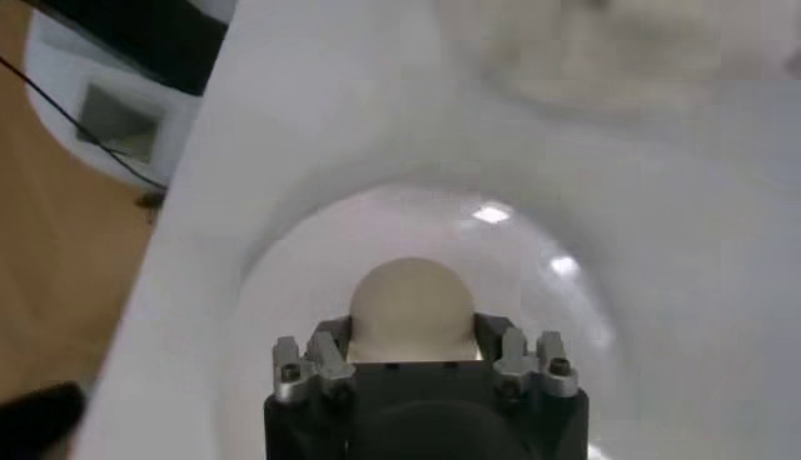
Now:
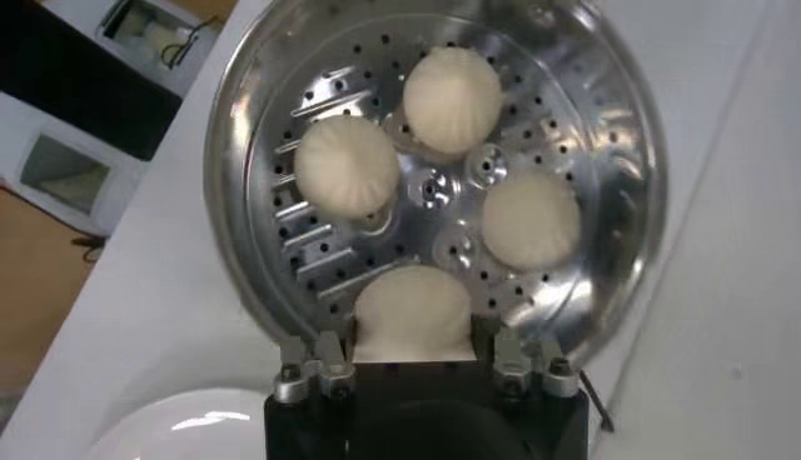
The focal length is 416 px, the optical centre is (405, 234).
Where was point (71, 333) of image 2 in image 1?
[196, 156]
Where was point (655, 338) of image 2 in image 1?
out of view
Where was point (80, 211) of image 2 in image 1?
[138, 161]
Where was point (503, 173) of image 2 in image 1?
out of view
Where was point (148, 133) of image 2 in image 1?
[200, 63]
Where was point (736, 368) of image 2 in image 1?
out of view
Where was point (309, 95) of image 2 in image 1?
out of view
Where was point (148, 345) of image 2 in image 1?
[289, 163]
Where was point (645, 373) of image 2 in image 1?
out of view
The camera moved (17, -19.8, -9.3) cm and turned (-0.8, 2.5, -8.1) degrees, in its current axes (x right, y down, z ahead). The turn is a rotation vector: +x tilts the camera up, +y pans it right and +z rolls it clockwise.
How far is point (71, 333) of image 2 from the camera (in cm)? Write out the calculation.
Match in image 1: (196, 156)
Lens distortion: small
With the camera's turn undone = (196, 156) rotated by (0.8, -2.5, 8.1) degrees = (186, 117)
Disparity in y = 117 - 333 = -216 px
Pixels from centre = 117 - 234 = -117 px
Depth = (focal length · move down - pixels from centre · move ahead) / disparity = (416 · (-19.8) - (-117) · (-9.3)) / (-216) = (-8236.8 - 1088.1) / (-216) = -9324.9 / (-216) = 43.2 cm
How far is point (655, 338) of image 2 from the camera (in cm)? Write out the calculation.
Match in image 1: out of view, so can't triangulate
Depth ≈ 49.1 cm
